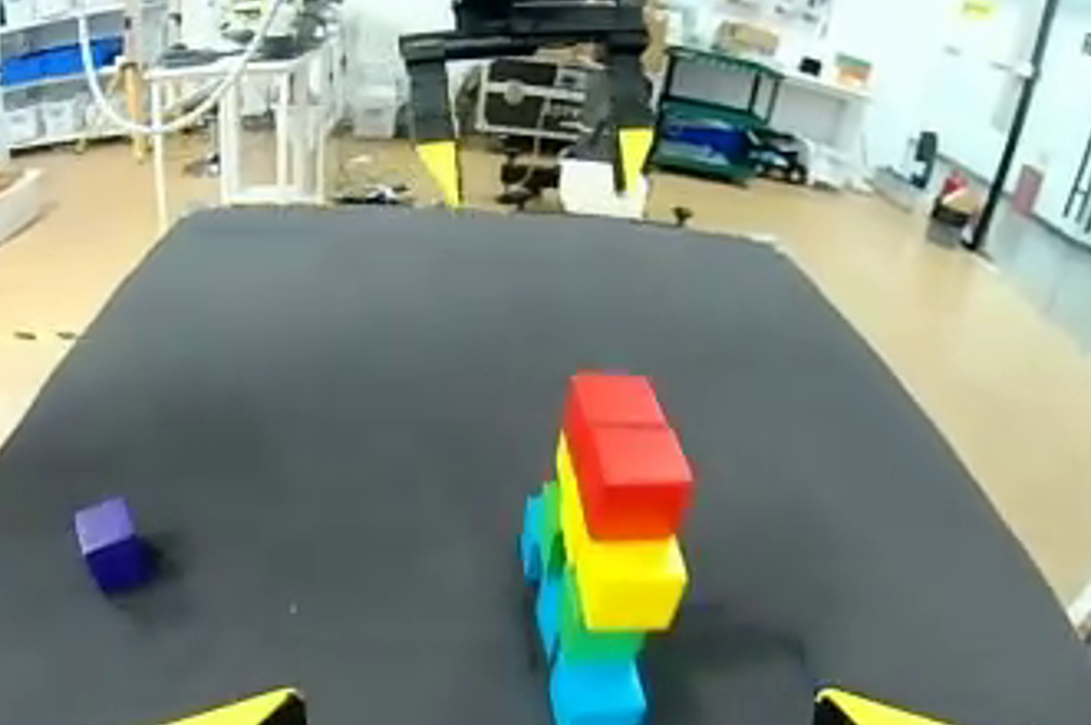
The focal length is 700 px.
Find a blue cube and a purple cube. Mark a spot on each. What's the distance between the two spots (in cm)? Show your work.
Blue cube: at (598, 696), depth ≈ 25.6 cm
Purple cube: at (113, 548), depth ≈ 26.5 cm
Difference in the image plane ≈ 22.7 cm
Depth difference = 26.5 - 25.6 = 0.9 cm
Total distance = √(difference in the image plane² + depth difference²) = √(22.7² + 0.9²) = 22.7 cm
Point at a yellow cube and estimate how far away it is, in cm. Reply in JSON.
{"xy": [634, 581], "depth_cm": 23.1}
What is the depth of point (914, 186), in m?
4.235
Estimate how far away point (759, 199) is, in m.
3.695
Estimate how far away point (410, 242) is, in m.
0.621
